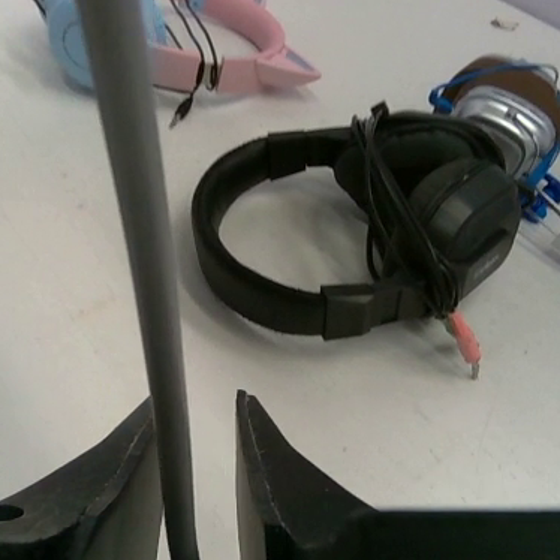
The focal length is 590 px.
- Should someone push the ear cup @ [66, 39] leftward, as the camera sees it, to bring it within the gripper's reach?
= no
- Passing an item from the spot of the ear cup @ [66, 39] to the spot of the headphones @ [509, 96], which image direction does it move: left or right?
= right
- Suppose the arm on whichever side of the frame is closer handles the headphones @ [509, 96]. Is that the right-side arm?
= yes
